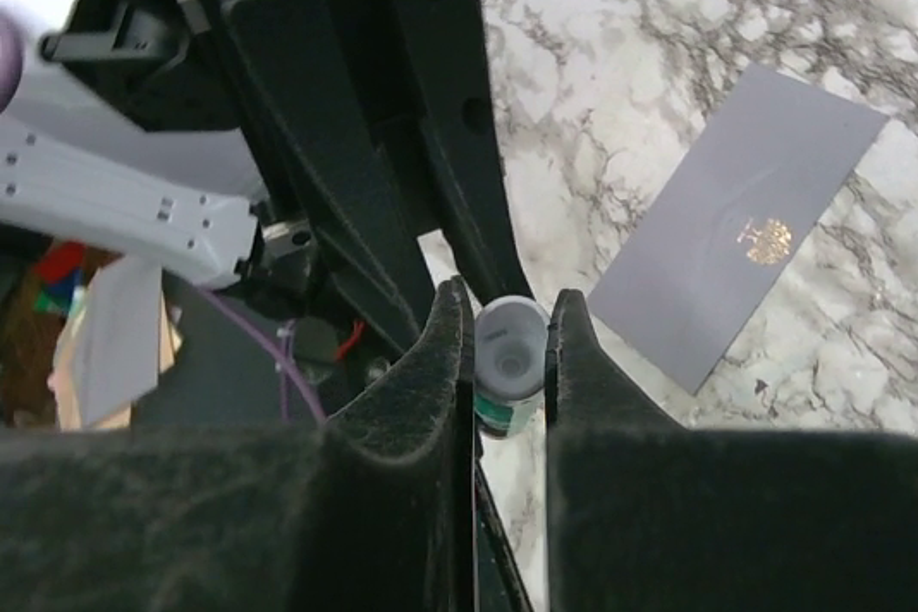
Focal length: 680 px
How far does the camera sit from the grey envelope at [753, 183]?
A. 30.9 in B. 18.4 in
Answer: B
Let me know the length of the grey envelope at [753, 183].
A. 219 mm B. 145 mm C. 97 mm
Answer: A
